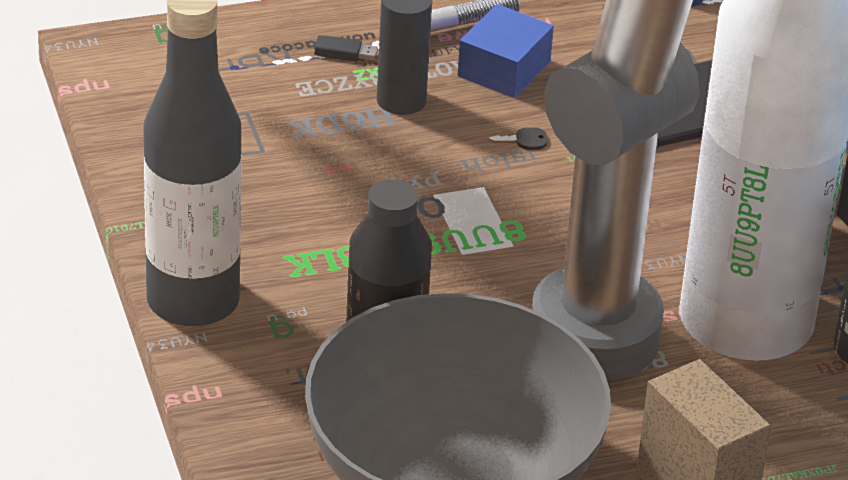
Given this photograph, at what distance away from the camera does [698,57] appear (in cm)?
212.0

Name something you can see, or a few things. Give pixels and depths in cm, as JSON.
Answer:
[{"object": "block", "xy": [505, 50], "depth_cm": 206.2}, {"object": "cylinder", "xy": [403, 55], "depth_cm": 201.8}]

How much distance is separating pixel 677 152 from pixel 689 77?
11.56 inches

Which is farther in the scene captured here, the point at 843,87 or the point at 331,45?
the point at 331,45

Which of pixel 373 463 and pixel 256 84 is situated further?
pixel 256 84

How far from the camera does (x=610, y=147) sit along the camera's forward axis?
1725 millimetres

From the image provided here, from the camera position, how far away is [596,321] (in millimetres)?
1833

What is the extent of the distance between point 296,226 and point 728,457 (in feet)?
1.305

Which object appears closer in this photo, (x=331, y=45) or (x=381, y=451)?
(x=381, y=451)

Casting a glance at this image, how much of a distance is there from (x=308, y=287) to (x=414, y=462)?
0.583 ft

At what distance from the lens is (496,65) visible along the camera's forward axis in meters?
2.064

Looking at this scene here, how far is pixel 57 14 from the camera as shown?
3.506 metres

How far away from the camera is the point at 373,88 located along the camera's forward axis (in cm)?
207.3

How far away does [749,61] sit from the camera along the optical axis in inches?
68.21

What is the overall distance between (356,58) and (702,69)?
247 mm

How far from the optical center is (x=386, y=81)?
2038mm

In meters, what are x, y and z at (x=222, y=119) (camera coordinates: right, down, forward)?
(-0.122, -0.073, 1.783)

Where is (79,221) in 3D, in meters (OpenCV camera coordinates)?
(-0.376, -0.020, 3.210)
